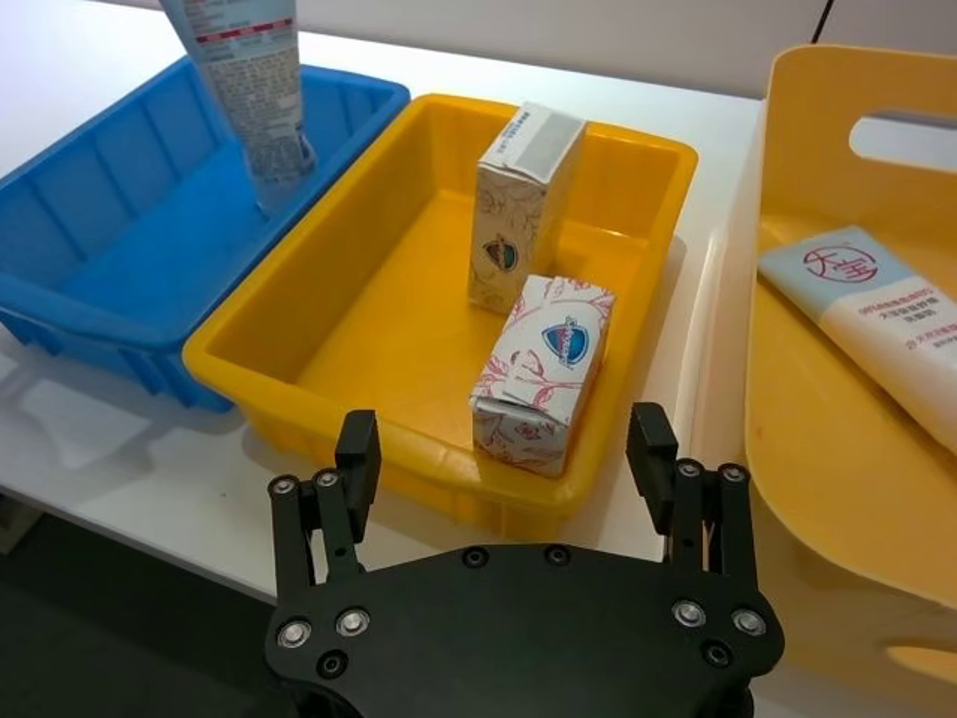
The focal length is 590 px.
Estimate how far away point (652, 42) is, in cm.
49.3
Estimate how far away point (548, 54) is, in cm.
52.4
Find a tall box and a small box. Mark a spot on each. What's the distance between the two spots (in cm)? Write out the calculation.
Tall box: at (524, 202), depth: about 27.0 cm
Small box: at (542, 376), depth: about 19.1 cm
Difference across the image: about 7.7 cm
Depth difference = 27.0 - 19.1 = 7.9 cm
Straight-line distance = sqrt(difference across the image^2 + depth difference^2) = sqrt(7.7^2 + 7.9^2) = 11.0 cm
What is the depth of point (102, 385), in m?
0.325
